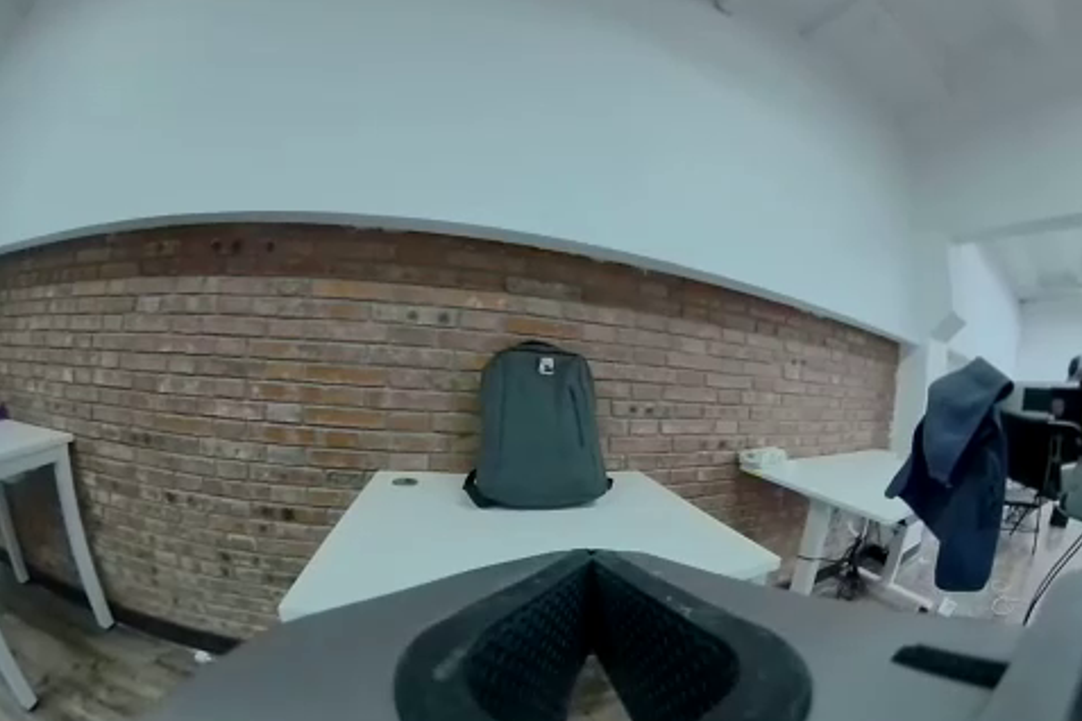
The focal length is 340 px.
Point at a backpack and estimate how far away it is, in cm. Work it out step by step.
Position in the image: (536, 427)
Opposite edges: (477, 425), (597, 425)
Apparent size = 597 − 477 = 120 px
True size ≈ 28.2 cm
Depth = focal length × true size / apparent size = 340 × 28.2 / 120 = 79.9 cm
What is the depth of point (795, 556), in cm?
144.6
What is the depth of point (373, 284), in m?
0.84
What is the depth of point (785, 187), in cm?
108.1
